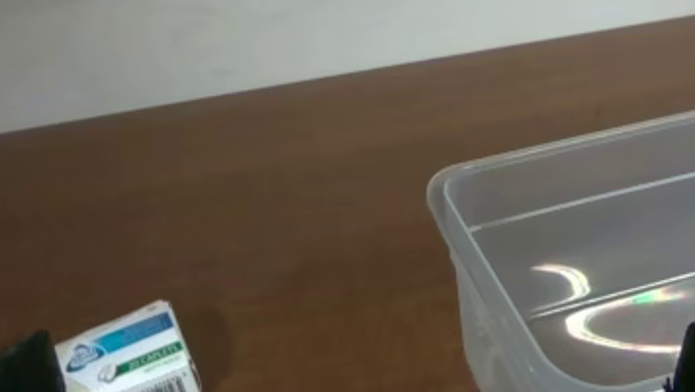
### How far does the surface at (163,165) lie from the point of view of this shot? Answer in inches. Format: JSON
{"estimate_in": 20.3}

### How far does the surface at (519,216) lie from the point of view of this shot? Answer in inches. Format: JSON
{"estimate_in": 11.5}

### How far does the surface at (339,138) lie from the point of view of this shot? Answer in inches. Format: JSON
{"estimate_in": 20.3}

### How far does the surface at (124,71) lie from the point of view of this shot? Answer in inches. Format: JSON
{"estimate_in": 23.2}

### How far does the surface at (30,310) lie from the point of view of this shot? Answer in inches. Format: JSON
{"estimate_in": 15.5}

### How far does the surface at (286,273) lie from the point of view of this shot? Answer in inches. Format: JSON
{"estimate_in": 15.4}

